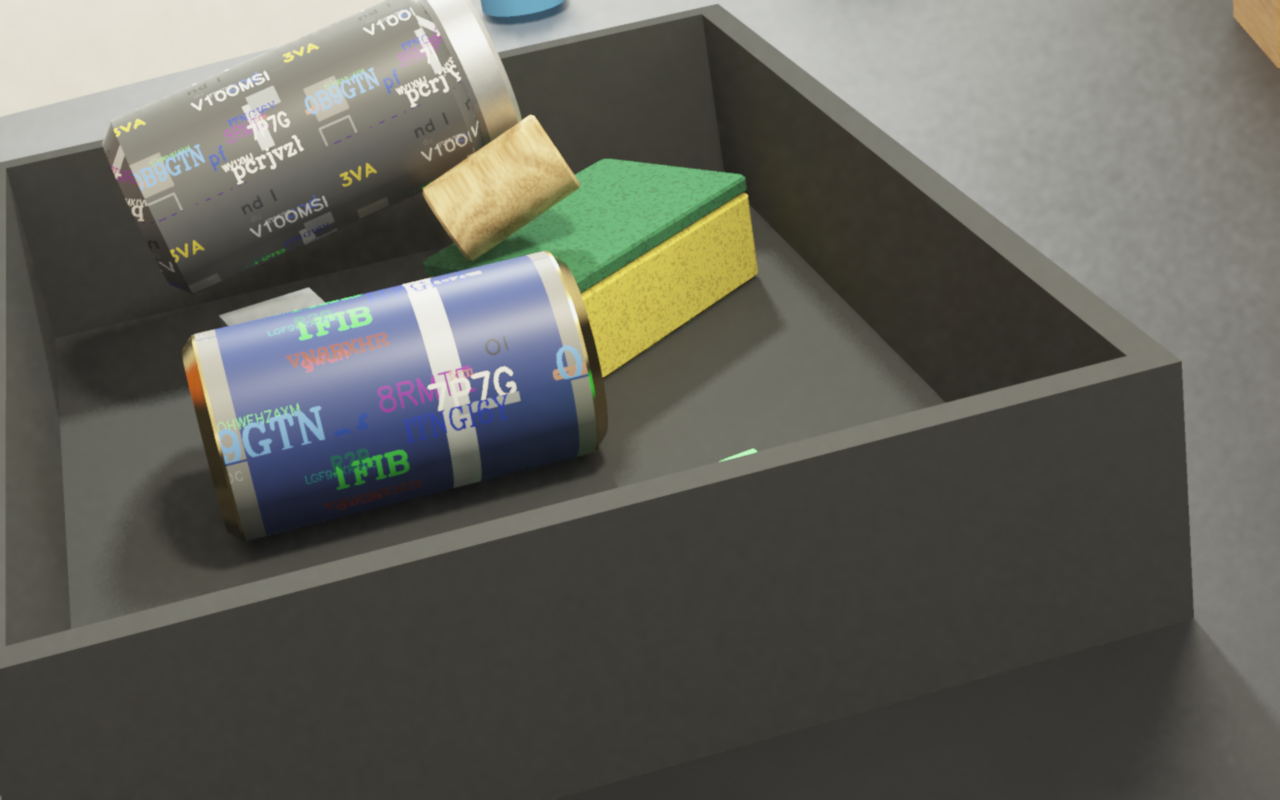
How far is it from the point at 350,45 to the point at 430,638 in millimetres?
292

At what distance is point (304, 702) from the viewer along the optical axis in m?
0.52

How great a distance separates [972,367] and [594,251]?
0.15 metres

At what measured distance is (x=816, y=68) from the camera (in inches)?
41.30

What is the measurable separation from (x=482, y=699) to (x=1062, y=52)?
586mm

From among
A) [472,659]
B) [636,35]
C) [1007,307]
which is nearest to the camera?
[472,659]

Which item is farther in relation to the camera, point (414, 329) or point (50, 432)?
point (50, 432)

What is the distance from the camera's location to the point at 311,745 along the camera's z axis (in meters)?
0.52

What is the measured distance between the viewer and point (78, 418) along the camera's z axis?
0.80 metres

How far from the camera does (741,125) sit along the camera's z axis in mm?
871

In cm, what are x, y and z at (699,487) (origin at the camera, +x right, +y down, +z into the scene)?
(1.4, 2.1, 52.3)

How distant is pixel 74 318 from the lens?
87.1 cm

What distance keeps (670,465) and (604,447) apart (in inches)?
1.12

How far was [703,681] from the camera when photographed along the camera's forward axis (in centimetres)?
54.5

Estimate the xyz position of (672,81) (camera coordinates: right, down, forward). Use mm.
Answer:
(13, -130, 897)

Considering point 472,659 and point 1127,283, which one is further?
point 1127,283

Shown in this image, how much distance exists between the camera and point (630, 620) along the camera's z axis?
532 millimetres
